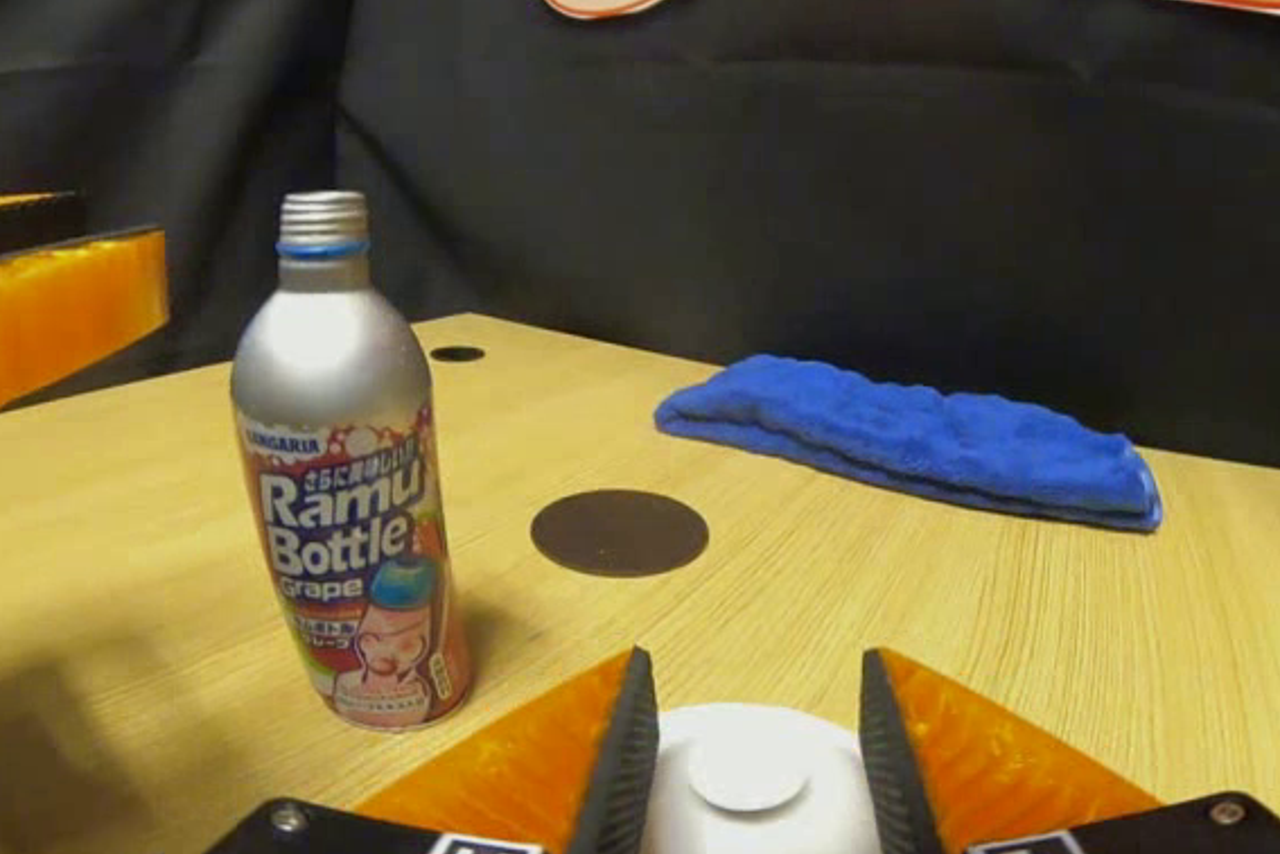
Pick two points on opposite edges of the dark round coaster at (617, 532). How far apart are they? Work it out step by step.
Actual size ≈ 9.7 cm
Edge pixels: (531, 533), (709, 533)
Size in the image = 709 - 531 = 178 px
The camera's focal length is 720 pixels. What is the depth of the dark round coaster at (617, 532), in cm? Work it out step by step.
Distance from the camera = focal length · actual size / size in the image = 720 · 9.7 / 178 = 39.2 cm
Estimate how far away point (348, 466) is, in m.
0.17
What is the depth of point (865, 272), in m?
0.58
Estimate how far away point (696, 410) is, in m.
0.53
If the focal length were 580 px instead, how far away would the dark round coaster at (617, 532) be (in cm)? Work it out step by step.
Distance from the camera = focal length · actual size / size in the image = 580 · 9.7 / 178 = 31.6 cm
